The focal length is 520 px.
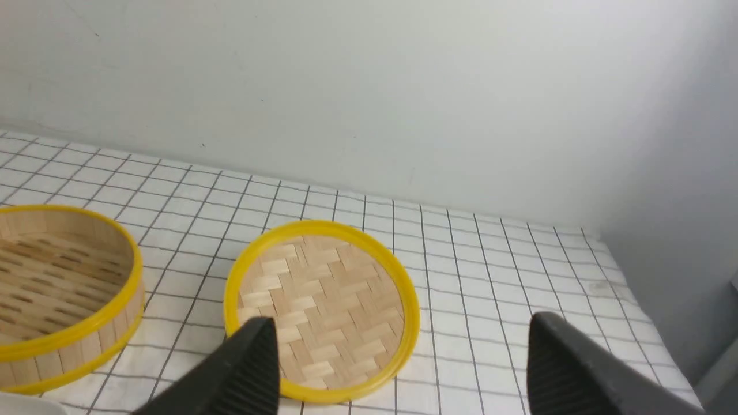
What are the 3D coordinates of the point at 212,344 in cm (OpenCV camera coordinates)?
(-16.6, 14.0, 55.7)

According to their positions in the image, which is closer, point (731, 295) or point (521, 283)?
point (521, 283)

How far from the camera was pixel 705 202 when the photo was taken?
85.8 centimetres

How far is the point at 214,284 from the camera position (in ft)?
2.068

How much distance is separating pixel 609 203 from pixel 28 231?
829mm

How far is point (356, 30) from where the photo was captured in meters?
0.728

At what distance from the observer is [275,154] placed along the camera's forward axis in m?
0.843

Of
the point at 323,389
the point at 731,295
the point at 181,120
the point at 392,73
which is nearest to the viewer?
the point at 323,389

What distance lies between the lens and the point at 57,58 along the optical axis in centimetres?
76.7

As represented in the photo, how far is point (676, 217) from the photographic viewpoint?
877 millimetres

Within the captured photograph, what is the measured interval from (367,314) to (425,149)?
332 mm

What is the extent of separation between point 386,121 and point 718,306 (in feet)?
2.427

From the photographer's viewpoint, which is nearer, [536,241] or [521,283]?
[521,283]

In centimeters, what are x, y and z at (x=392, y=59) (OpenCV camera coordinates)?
(3.4, -21.8, 74.8)

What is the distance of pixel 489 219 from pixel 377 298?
0.341 metres

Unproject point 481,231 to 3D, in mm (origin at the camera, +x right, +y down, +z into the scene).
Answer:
(181, 30, 840)

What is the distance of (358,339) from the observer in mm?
574

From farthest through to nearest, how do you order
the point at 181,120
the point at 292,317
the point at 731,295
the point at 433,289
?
the point at 731,295, the point at 181,120, the point at 433,289, the point at 292,317

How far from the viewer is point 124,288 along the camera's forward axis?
1.687 ft

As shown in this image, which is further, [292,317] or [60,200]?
[60,200]

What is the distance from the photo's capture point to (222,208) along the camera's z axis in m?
0.761

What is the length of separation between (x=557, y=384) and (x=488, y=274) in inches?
26.24

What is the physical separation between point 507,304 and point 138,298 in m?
0.453
